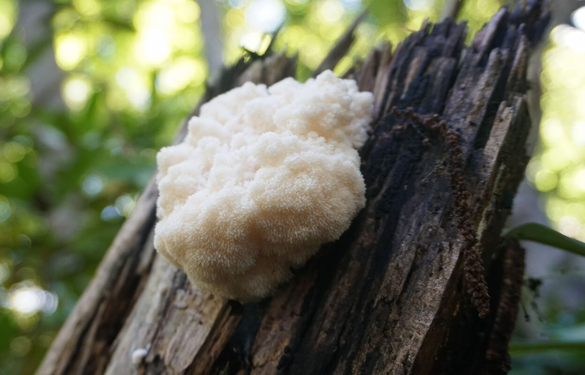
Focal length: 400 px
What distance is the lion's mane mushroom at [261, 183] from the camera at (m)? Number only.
0.191
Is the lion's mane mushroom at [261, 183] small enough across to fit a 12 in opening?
Yes
